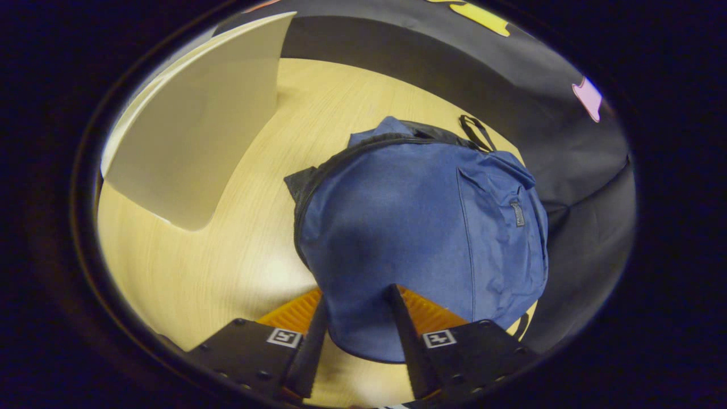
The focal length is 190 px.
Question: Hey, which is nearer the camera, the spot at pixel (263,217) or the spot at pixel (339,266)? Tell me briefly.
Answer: The spot at pixel (339,266), I think.

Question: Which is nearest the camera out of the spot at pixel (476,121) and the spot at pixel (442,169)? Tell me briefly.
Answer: the spot at pixel (442,169)

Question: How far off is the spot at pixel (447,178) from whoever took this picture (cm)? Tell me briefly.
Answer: Estimated at 20.2cm.

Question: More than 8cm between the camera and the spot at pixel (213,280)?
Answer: Yes

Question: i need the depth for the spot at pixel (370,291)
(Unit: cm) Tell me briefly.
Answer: Depth: 14.6cm.

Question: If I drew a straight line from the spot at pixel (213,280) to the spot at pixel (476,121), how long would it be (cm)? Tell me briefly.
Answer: 65.6cm or so.

